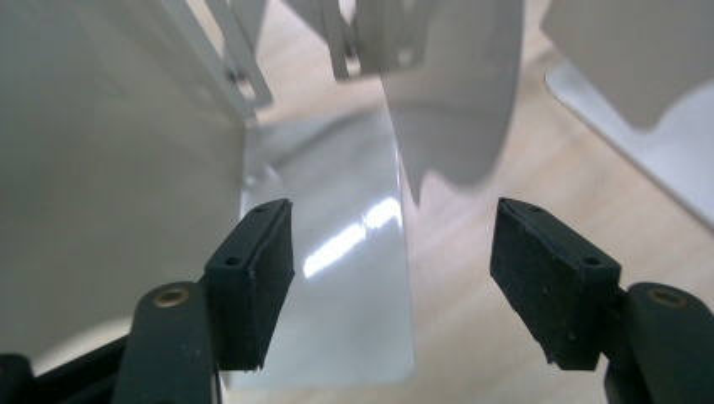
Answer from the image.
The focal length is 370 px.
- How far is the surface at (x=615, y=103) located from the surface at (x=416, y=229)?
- I get 134mm.
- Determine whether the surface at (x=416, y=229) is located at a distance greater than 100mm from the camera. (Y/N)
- Y
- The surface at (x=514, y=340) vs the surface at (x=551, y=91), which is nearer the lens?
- The nearer one is the surface at (x=514, y=340).
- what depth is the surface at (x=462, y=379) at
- I'd estimate 162mm.
